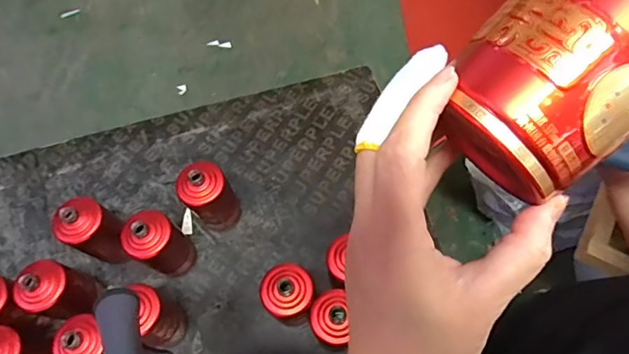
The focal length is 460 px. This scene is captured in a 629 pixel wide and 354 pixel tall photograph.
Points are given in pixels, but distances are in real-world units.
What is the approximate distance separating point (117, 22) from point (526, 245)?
137.1 cm

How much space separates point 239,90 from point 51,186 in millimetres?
485

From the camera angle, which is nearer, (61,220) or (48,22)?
(61,220)

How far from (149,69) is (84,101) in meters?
0.181

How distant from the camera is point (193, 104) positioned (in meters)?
1.166

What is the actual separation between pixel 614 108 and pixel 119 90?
1.203 metres

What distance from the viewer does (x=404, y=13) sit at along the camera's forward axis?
4.080 feet

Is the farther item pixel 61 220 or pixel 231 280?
pixel 231 280

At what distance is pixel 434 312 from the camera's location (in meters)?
0.196

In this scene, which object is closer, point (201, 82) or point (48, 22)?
point (201, 82)

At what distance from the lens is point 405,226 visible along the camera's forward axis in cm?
19.0

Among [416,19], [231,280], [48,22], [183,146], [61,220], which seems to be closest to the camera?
[61,220]

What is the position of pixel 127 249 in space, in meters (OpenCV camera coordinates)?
(-0.298, 0.116, 0.741)

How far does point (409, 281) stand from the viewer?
0.192 meters

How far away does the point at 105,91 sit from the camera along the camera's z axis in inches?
46.96

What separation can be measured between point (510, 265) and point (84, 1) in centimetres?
147.6

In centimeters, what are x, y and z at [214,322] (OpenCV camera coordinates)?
(-18.3, 26.7, 85.1)

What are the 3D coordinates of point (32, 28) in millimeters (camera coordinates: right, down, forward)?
(-794, -419, 1307)

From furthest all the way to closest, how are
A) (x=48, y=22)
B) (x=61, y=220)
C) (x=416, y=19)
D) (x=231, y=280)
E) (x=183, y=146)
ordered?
1. (x=48, y=22)
2. (x=416, y=19)
3. (x=183, y=146)
4. (x=231, y=280)
5. (x=61, y=220)

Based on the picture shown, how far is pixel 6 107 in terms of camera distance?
3.857 feet

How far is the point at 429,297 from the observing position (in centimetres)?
19.6

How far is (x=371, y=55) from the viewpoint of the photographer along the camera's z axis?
3.989 ft

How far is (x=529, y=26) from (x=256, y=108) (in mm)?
871
